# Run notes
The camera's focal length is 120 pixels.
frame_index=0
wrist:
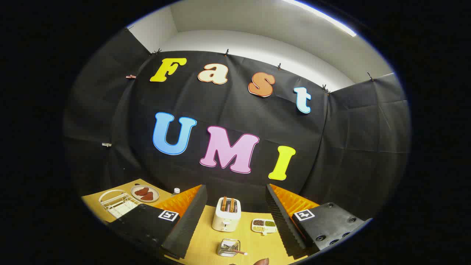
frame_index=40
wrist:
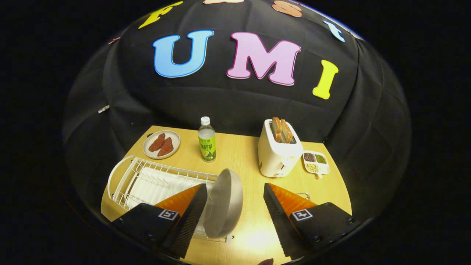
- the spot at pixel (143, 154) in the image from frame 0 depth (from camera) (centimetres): 68.3
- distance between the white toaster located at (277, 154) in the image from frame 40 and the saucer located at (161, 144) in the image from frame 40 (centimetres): 49.1
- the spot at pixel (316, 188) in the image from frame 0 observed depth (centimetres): 75.5
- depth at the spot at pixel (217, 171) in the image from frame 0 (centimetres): 75.3
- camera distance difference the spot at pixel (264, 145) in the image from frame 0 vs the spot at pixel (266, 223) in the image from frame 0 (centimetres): 29.2
